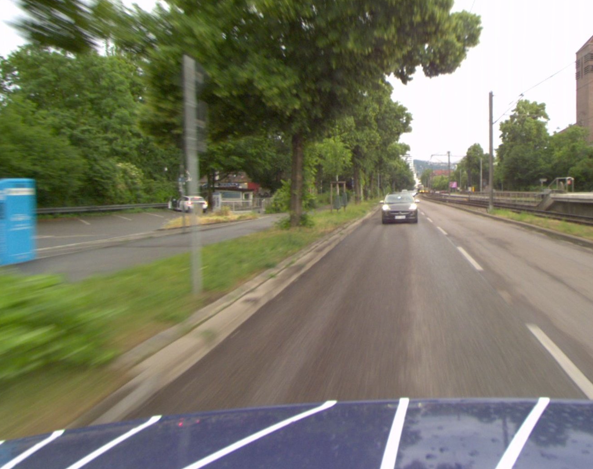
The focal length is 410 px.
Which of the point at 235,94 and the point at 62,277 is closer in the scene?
the point at 62,277

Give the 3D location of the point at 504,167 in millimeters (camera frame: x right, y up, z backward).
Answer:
(38850, 12109, -69971)

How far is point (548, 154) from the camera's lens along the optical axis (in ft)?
210

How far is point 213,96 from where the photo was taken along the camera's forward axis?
35.8ft

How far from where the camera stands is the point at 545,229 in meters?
12.6

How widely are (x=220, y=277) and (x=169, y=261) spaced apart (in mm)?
2764

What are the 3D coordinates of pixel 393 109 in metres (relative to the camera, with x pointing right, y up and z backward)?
(8.00, 10.12, -32.16)

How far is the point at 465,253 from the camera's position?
9.68 metres

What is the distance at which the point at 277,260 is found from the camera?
29.5 ft

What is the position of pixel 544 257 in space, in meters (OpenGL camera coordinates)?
(5.76, -0.60, -8.63)

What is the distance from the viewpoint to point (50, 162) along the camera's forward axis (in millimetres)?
28382

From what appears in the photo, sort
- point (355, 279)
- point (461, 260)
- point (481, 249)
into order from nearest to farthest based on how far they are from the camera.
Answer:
point (355, 279), point (461, 260), point (481, 249)

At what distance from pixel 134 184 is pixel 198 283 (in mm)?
34613

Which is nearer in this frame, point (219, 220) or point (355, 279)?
point (355, 279)

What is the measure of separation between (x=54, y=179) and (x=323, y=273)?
24.8 metres

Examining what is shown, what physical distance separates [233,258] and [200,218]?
51.0 feet

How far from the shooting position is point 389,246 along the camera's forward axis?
11879mm

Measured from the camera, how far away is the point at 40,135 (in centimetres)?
2796

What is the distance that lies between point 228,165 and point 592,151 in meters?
56.0

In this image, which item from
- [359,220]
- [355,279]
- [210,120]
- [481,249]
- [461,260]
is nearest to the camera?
[355,279]

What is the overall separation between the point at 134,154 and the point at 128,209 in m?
6.39

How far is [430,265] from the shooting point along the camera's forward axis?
869 cm

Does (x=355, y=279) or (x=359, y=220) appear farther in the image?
(x=359, y=220)
